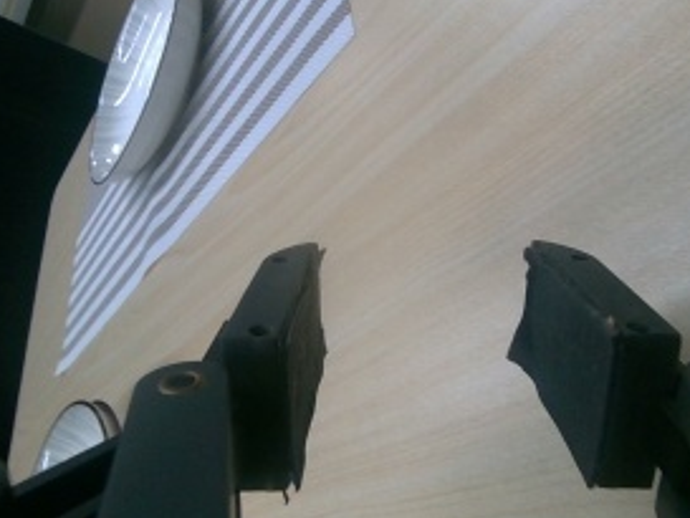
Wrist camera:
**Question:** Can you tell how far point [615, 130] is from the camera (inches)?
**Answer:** 5.0 in.

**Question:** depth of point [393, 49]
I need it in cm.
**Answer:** 20.5 cm.

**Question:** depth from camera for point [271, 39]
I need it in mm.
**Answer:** 295 mm.

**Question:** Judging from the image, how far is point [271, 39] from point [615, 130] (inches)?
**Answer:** 8.5 in.

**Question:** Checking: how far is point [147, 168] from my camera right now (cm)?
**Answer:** 43.6 cm.

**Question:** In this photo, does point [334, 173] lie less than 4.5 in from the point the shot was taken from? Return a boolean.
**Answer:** False

